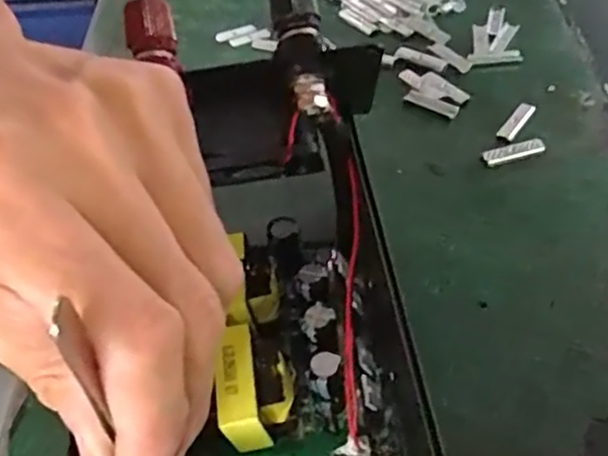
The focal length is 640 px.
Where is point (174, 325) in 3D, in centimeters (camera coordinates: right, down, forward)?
(-2.6, 2.0, 13.1)

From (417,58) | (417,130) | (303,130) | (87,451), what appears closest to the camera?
(87,451)

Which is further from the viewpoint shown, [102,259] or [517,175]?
[517,175]

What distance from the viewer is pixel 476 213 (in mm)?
288

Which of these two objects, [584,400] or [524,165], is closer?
[584,400]

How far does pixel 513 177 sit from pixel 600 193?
4.0cm

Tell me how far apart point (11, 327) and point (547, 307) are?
0.644 ft

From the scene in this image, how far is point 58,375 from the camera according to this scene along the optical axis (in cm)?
15.5

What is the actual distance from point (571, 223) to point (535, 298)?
45 millimetres

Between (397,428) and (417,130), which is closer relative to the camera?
(397,428)

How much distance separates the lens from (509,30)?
0.37 meters

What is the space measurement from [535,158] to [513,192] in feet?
0.08

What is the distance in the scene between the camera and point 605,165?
298mm

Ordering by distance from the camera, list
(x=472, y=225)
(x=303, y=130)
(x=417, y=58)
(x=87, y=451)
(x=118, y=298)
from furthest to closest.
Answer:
1. (x=417, y=58)
2. (x=472, y=225)
3. (x=303, y=130)
4. (x=87, y=451)
5. (x=118, y=298)

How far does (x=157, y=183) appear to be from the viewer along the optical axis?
15.4 centimetres

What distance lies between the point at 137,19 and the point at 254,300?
10.1 centimetres

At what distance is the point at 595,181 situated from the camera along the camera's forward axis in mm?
293

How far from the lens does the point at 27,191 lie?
4.93 inches

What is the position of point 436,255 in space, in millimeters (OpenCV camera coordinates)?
(58, 12, 275)

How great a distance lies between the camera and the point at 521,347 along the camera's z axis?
245mm

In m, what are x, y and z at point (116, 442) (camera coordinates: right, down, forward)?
(-0.039, 0.045, 0.136)

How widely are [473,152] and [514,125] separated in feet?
0.09

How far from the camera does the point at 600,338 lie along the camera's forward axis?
242 mm
